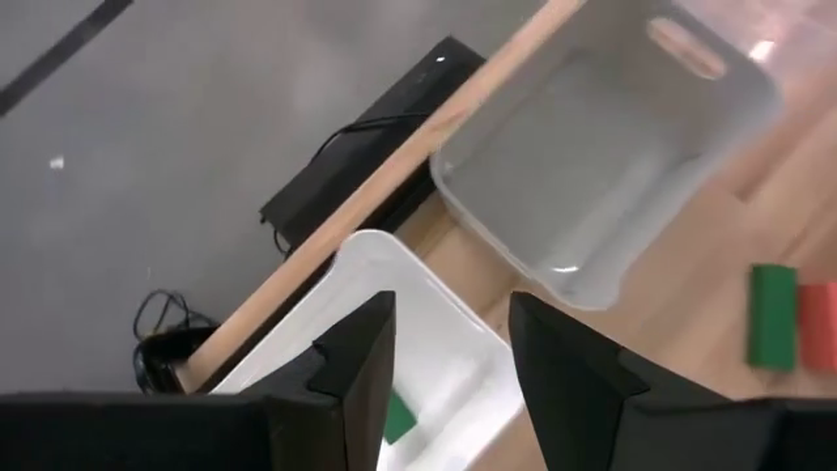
**Question:** how do i move the hand so it points straight at the green block @ (772, 346), left/right and up/down
[metres]
**Answer:** Right: 0.236 m and down: 0.116 m

**Question:** Would the green block @ (772, 346) remain out ahead of the end effector after it moves 0.08 m forward? Write 1 for yes and 0 for no.
**Answer:** 1

**Question:** In this wrist-cam shot, is the red block @ (818, 295) on the left or the right side of the fingers?
**Answer:** Right

**Question:** Check whether the white tray @ (458, 387) sits less than 0.12 m away from the jaw tips. Write 1 for yes and 0 for no.
**Answer:** 0

**Question:** Along the gripper's pointing direction, how far is the fingertip plane from the red block @ (818, 295) (metres)?
**Answer:** 0.167 m

